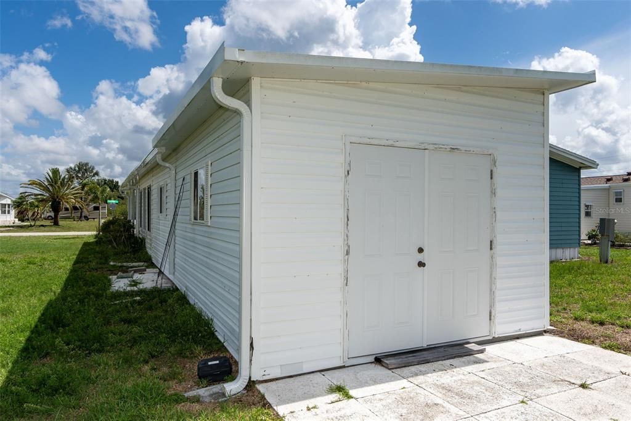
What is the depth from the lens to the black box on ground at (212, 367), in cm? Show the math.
Opposite edges: (196, 369), (232, 369)
Physical span across the line of sight ≈ 30.0 cm
Apparent span = 232 - 196 = 36 px
Focal length ≈ 400 px
Distance from the camera = focal length * physical span / apparent span = 400 * 30.0 / 36 = 333.3 cm
